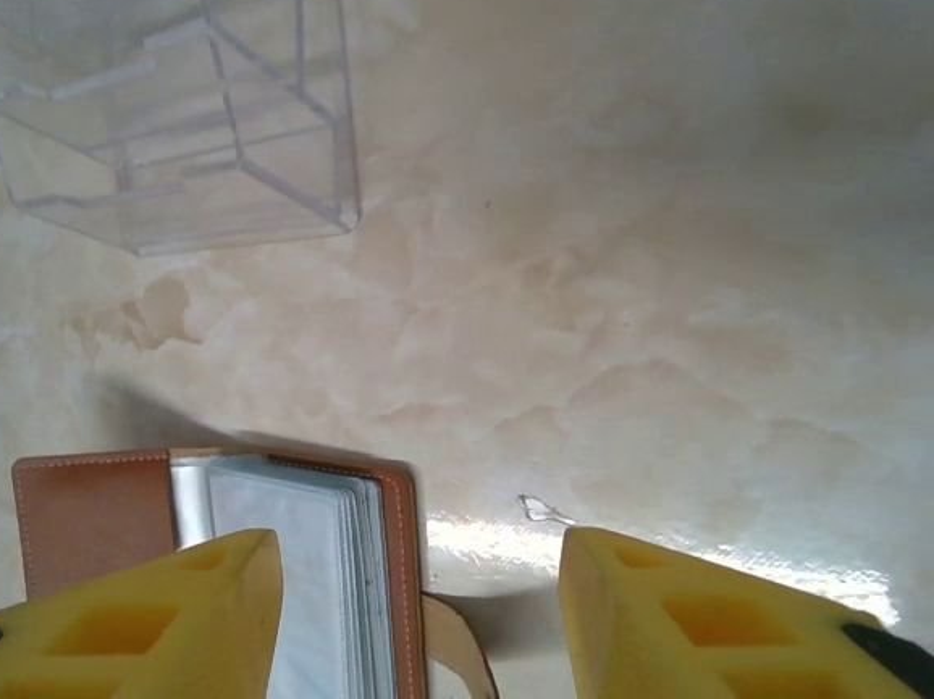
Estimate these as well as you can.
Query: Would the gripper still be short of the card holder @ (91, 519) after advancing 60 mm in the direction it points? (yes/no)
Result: yes
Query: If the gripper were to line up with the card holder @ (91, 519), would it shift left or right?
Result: left
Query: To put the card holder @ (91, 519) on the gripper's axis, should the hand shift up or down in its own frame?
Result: down
